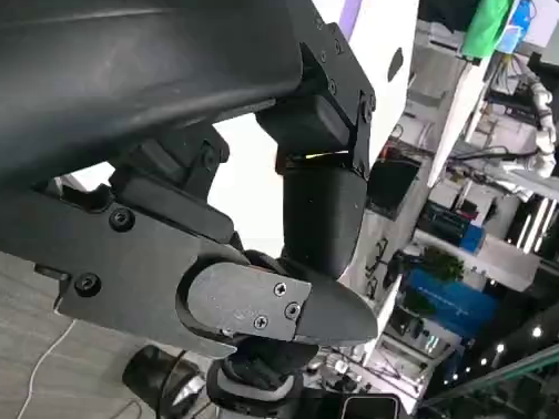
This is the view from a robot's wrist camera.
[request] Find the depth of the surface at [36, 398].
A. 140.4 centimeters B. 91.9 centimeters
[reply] A.
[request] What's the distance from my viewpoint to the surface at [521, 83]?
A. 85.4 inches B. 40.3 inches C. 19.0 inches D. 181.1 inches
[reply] A.
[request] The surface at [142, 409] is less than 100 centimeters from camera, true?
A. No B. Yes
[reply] A.
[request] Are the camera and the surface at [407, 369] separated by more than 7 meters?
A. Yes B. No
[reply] B.
